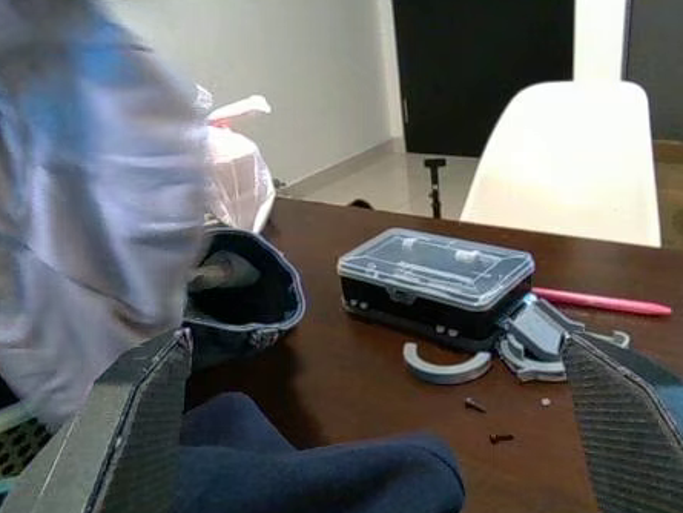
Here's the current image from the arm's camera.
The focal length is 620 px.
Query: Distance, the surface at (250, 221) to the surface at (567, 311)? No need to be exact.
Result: 371 mm.
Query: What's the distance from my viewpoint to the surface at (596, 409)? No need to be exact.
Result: 101 mm.
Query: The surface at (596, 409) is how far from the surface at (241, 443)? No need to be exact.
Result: 194 mm.
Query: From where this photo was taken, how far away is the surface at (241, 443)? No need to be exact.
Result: 266 mm.
